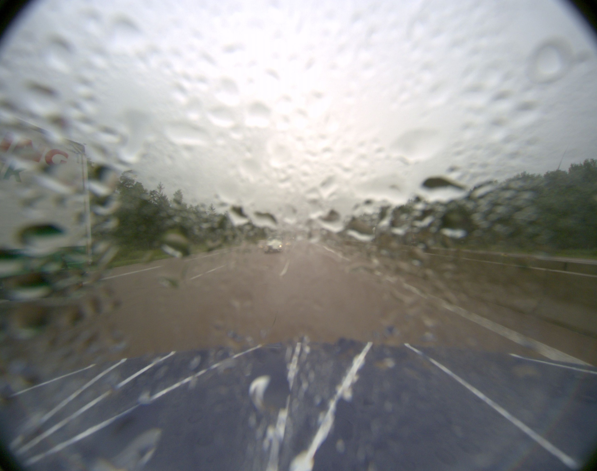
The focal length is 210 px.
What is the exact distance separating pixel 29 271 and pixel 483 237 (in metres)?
69.5

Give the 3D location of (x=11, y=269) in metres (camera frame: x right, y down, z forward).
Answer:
(-5.33, 0.59, 3.88)

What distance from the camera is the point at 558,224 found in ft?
117

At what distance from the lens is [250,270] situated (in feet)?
33.8

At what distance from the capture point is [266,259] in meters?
14.9

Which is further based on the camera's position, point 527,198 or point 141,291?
point 527,198

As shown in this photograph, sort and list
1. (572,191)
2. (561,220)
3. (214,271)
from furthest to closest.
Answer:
1. (572,191)
2. (561,220)
3. (214,271)

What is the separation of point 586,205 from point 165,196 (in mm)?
75608

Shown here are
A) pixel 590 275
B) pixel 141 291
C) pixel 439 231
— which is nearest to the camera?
pixel 590 275

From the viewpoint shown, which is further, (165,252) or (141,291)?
(165,252)

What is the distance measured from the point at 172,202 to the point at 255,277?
4739 cm

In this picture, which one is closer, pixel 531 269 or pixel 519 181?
pixel 531 269

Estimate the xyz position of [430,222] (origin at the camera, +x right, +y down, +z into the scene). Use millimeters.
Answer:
(17018, -2042, 27208)

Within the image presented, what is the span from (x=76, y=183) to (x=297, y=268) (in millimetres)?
8160

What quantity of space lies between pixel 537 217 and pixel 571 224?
4033mm

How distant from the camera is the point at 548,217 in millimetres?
35861

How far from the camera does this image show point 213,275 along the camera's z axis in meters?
9.38

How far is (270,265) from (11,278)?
8.70 metres

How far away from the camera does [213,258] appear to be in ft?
55.5

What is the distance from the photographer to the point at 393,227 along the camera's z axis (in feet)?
115

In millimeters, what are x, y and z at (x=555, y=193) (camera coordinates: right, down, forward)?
(45490, -7787, 37251)

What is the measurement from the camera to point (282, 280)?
7.91 m

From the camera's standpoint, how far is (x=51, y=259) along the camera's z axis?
4521 mm
